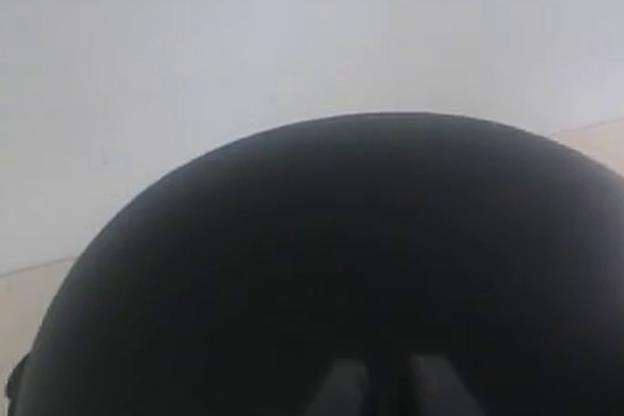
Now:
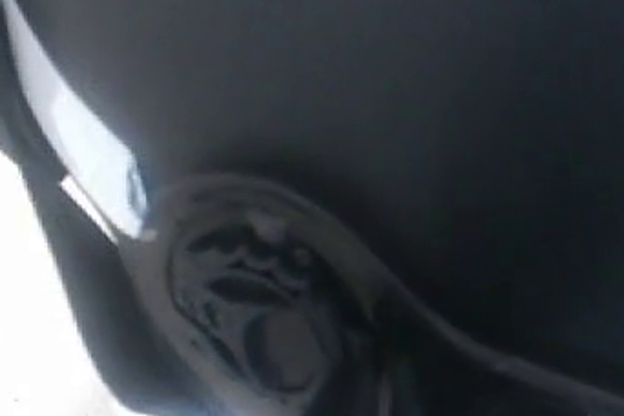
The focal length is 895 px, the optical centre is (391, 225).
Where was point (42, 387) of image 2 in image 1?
out of view
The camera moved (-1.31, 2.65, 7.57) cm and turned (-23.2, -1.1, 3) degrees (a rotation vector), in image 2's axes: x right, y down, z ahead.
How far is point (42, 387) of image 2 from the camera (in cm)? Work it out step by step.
Match in image 1: out of view, so can't triangulate
Depth by eye ≈ 42.0 cm
